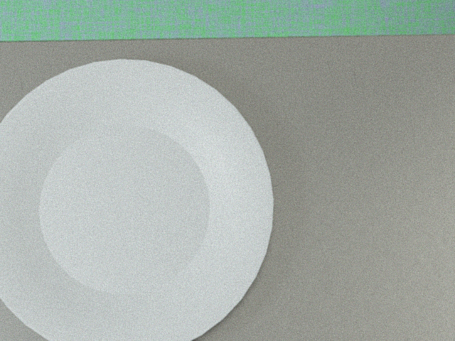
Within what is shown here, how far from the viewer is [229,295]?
1009 mm

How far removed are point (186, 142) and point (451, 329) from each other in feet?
0.921

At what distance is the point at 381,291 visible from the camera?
1.030m

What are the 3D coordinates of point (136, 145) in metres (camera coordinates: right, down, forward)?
(-0.080, -0.022, 1.049)

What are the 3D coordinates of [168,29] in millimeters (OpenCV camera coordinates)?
(-102, -243, 2048)

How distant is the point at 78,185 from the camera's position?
3.424 ft

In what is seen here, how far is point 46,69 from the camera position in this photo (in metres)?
1.066

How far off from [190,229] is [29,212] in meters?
0.141

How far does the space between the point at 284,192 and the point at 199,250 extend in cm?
9.0

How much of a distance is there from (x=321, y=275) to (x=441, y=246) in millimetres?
107

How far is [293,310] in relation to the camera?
1.028 meters

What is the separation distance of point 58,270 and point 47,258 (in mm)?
14

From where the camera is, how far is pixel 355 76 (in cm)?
106.2

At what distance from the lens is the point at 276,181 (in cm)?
104.7

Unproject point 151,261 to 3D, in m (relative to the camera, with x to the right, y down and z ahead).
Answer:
(-0.066, 0.079, 1.032)

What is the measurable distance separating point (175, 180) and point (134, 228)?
5.5cm

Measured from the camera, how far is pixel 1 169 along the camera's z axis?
1033 mm

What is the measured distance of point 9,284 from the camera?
101.4 centimetres
